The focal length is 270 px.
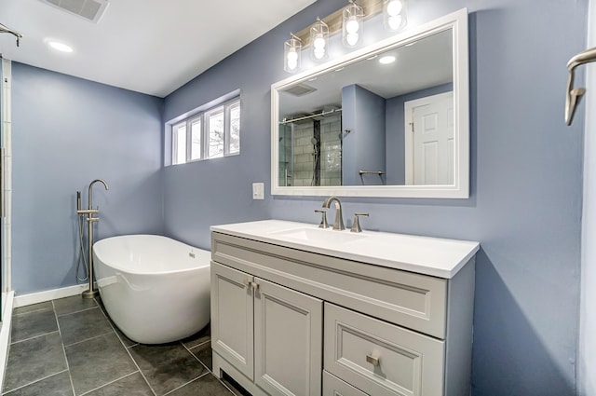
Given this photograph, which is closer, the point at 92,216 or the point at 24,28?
the point at 24,28

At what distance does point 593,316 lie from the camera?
2.68 feet

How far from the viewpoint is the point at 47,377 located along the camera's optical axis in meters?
1.58

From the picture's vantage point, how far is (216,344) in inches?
62.6

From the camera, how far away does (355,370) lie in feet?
3.11

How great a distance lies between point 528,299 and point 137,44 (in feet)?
9.78

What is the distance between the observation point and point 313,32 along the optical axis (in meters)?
1.64

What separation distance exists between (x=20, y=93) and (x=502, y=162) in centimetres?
385

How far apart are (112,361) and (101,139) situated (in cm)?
238

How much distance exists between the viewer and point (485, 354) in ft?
3.70

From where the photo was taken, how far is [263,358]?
1.30m

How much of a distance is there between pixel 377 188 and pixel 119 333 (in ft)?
7.23

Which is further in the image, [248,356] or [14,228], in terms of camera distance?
[14,228]

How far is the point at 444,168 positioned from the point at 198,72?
2535 mm

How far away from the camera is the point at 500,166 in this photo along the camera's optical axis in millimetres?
1096

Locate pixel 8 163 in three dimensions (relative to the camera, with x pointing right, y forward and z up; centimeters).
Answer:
(-268, 251, 32)

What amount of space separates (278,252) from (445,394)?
745 mm

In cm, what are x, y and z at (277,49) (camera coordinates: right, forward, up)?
(-15, 197, 108)

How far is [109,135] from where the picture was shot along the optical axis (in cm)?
310

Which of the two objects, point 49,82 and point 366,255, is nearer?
point 366,255

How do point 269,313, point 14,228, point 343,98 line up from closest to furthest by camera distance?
point 269,313, point 343,98, point 14,228

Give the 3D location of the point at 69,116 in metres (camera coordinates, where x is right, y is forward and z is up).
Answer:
(-2.39, 2.83, 0.85)

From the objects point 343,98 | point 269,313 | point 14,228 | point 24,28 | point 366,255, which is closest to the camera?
point 366,255
